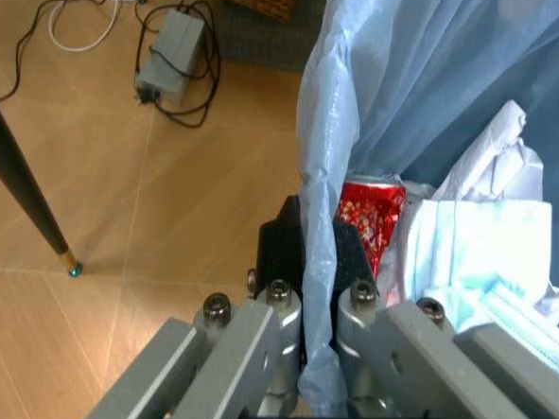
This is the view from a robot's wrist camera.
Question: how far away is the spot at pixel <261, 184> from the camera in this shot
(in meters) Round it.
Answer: 0.94 m

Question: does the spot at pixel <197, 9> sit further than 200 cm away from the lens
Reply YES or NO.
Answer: NO

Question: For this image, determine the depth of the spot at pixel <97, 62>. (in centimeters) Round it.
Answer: 100 cm

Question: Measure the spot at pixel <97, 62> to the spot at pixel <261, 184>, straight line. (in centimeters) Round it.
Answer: 62 cm

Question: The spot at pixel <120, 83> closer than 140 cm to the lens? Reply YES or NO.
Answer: YES

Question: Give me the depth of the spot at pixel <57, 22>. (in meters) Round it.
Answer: 1.03 m

